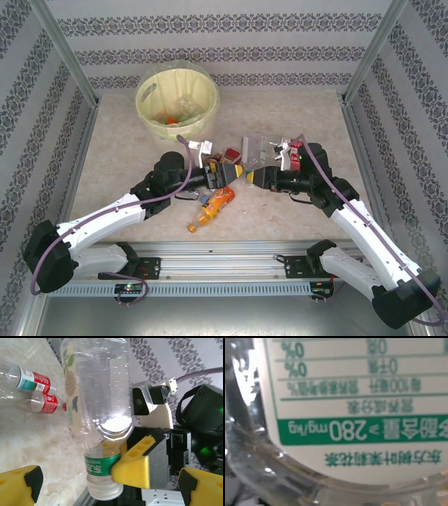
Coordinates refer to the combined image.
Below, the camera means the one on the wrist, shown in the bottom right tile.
### I want to know how far the bottle seen at (385,357) is from the camera. (Unit: inches) Roughly is fine.
2

### Depth estimate for point (268,492), please. (Unit: inches) Roughly is fine.
3

### Report the point-to-point distance between the bottle seen at (385,357) and point (295,438). (Unit: inches) Roughly is fine.
1

